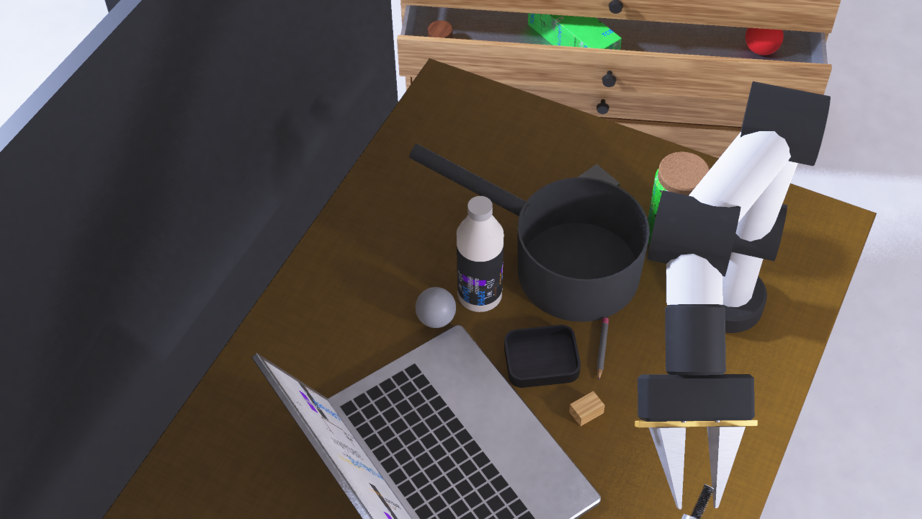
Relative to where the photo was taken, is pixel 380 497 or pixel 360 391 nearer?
pixel 380 497

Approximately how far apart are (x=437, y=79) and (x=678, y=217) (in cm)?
79.5

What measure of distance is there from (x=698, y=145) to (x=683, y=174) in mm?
1215

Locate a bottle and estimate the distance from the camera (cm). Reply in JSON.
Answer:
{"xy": [480, 257], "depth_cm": 159.5}

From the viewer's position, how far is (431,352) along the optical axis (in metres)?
1.641

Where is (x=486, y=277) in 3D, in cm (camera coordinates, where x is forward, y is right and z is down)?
(163.0, 3.3, 2.2)

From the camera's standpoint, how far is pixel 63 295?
139.9cm

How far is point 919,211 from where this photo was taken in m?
2.787

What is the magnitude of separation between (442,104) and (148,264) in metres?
0.560

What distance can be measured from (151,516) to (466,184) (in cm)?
57.5

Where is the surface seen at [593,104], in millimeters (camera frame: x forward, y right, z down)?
(2759, 286, -333)

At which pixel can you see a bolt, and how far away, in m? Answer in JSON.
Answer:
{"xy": [700, 503], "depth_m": 1.235}

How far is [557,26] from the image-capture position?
8.324ft

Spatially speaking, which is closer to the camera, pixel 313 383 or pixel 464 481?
pixel 464 481

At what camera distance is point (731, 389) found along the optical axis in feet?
4.058

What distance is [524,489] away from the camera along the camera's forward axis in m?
1.525

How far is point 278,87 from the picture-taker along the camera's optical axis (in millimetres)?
1694

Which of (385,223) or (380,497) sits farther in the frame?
(385,223)

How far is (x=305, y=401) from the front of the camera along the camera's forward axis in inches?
57.90
